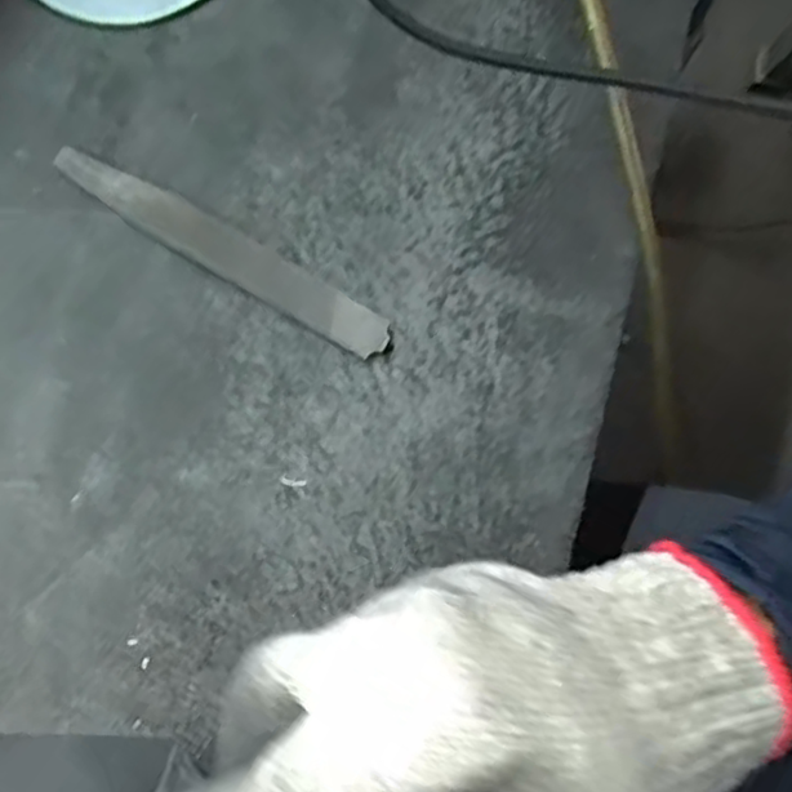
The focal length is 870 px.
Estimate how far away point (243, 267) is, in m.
0.371
